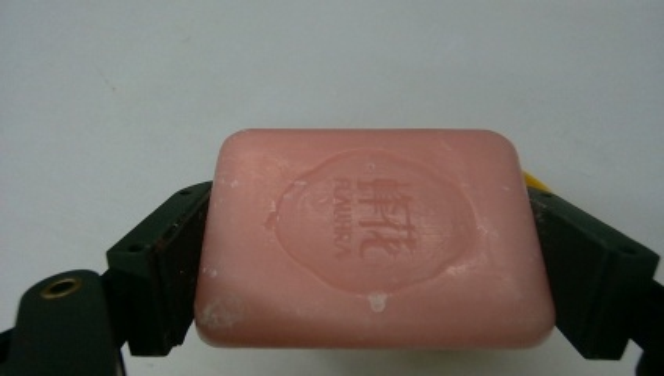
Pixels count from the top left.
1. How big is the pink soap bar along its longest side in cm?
Approx. 7.6 cm.
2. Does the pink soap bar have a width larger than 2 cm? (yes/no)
Yes.
